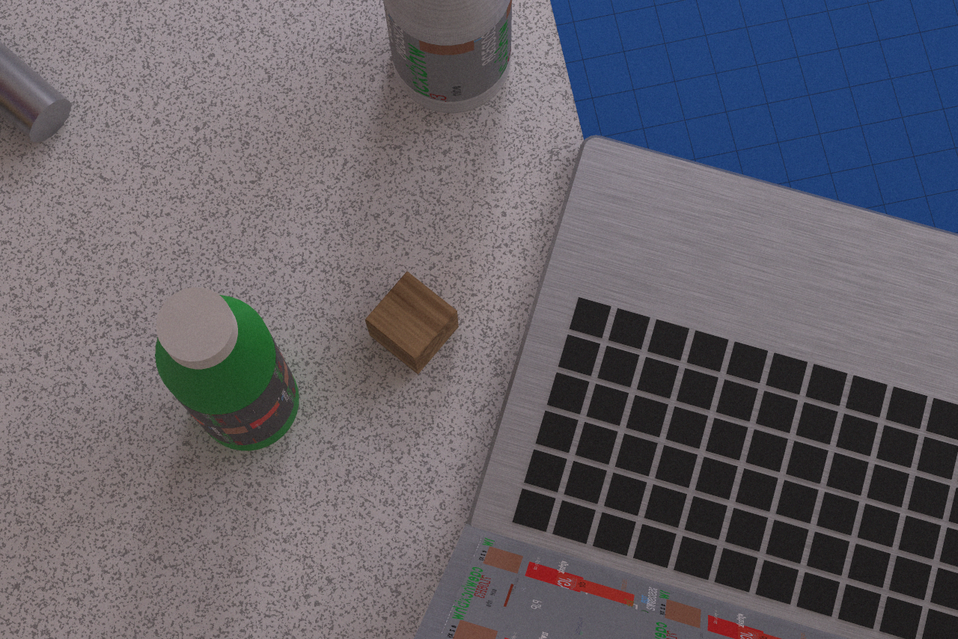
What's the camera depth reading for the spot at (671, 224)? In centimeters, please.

77.8cm.

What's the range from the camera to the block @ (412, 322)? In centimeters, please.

74.8cm.

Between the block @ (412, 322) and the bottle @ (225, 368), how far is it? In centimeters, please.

12.1cm.

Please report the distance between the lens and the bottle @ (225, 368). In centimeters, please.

65.1cm.

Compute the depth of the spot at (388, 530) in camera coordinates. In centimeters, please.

75.4cm.

